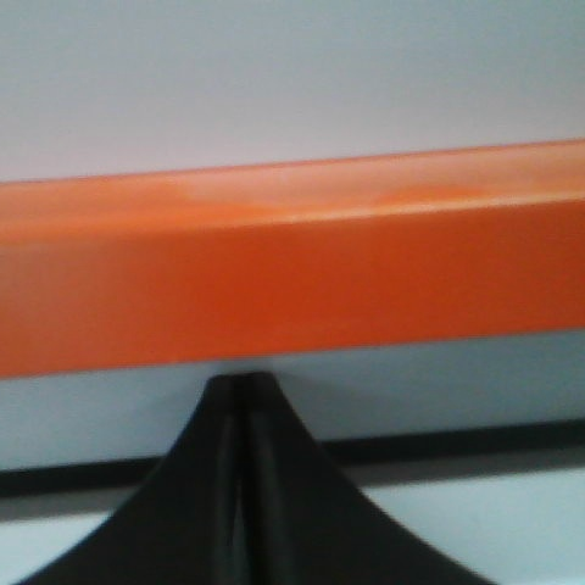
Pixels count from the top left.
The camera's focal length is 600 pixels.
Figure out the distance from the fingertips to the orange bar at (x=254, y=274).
1.9 in.
